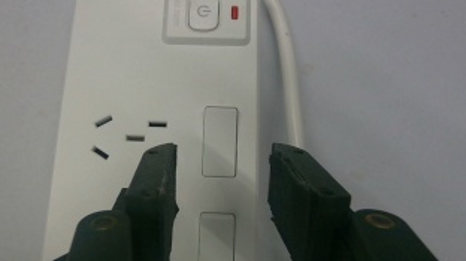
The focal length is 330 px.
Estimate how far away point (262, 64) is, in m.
0.166
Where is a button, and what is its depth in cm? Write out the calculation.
Pixel: (203, 2)
Edges: (190, 11), (218, 11)
Size in the image = 218 - 190 = 28 px
True size ≈ 1.3 cm
Depth = focal length × true size / size in the image = 330 × 1.3 / 28 = 15.3 cm
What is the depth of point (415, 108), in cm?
15.7
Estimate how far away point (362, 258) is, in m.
0.062
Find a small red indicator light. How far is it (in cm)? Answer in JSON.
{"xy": [233, 8], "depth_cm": 14.3}
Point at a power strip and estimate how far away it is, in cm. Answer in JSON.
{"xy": [162, 87], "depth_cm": 14.0}
